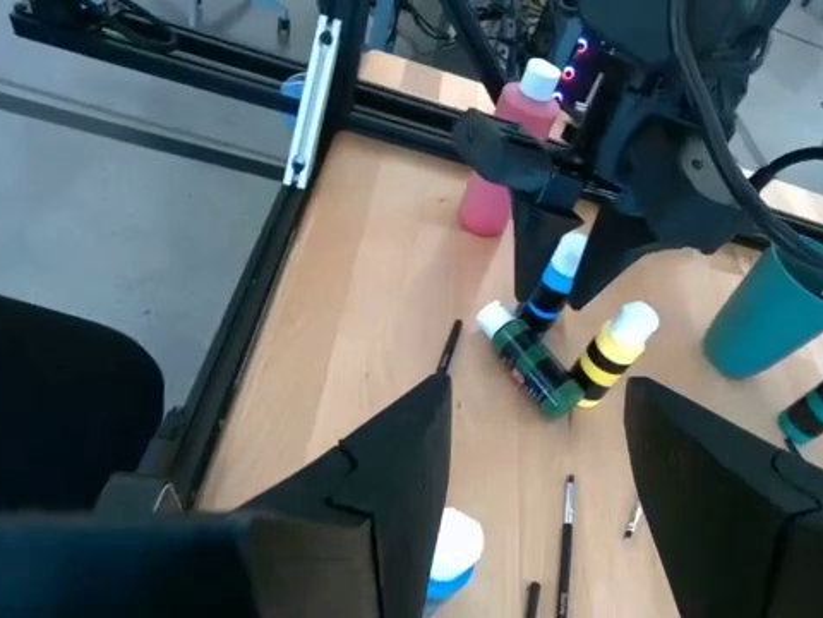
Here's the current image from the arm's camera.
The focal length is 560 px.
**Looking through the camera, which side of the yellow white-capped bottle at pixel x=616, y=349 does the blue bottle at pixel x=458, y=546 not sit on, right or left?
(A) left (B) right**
(B) right

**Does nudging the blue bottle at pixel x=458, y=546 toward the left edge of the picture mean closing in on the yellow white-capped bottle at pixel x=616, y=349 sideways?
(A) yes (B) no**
(B) no

